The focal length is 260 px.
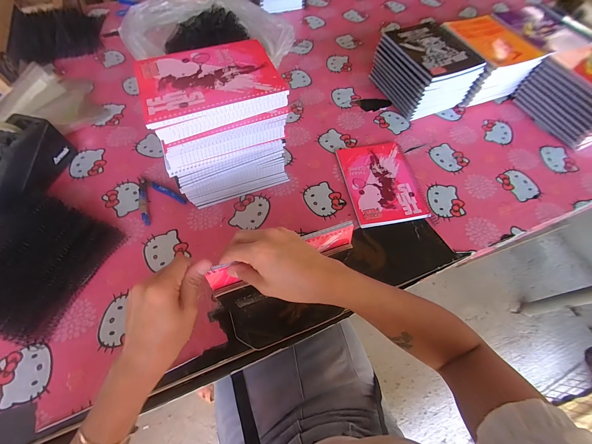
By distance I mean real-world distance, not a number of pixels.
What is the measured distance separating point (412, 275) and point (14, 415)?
64.2cm

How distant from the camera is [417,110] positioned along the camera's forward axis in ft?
2.091

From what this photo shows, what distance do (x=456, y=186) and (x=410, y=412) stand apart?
1113mm

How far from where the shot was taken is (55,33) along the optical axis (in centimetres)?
77.7

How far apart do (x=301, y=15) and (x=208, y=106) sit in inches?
32.37

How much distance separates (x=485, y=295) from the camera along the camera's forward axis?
4.660 ft

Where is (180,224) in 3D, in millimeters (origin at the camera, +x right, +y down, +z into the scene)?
(-225, 4, 513)

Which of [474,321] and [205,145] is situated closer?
[205,145]

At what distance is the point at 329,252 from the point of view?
36.5cm

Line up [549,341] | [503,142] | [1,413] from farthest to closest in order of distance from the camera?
[549,341], [503,142], [1,413]

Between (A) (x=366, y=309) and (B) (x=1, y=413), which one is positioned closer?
(A) (x=366, y=309)

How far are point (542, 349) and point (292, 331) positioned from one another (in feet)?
5.477

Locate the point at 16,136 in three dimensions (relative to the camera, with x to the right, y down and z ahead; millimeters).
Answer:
(-530, -162, 499)

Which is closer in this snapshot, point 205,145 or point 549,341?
point 205,145

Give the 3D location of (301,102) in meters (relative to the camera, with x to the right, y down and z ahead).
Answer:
(0.014, -0.315, 0.692)

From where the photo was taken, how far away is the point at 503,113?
27.58 inches

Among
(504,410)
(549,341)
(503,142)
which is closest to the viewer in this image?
(504,410)

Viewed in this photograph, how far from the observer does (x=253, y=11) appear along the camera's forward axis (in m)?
0.548

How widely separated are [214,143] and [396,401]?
1.353m

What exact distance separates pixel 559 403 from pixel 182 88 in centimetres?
181.2

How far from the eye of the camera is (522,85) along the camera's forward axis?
67.7 centimetres

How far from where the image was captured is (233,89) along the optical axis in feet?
1.225

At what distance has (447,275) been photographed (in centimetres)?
142.5
